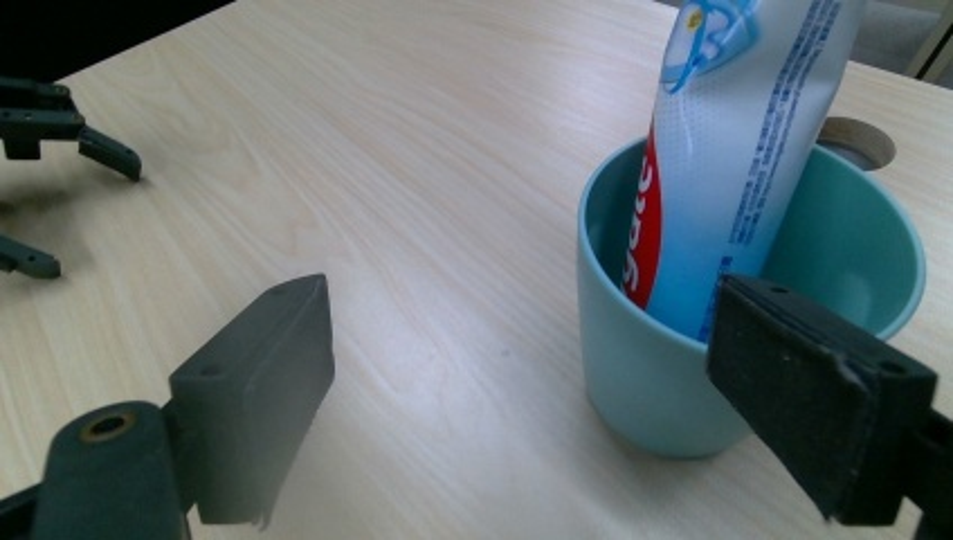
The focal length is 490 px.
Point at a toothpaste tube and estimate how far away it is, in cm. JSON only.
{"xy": [758, 50], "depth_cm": 12.6}
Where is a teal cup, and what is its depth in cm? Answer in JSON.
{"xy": [846, 257], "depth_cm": 15.1}
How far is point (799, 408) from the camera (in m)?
0.07
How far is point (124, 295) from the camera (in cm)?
28.6
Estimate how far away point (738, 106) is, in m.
0.14
